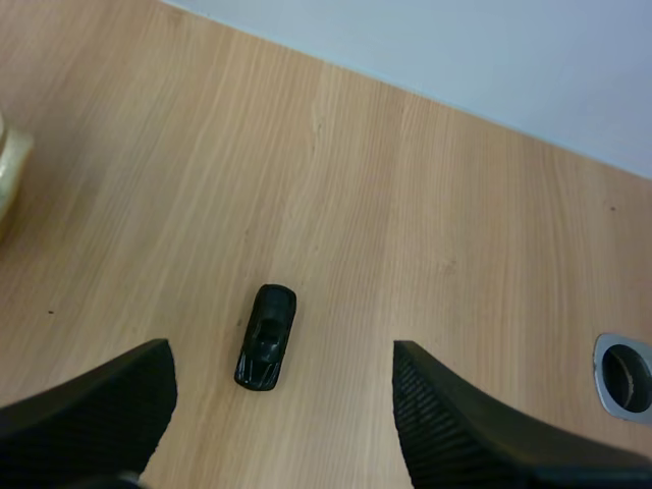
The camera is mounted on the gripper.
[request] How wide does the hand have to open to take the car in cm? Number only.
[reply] 2.7
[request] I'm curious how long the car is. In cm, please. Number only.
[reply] 6.7
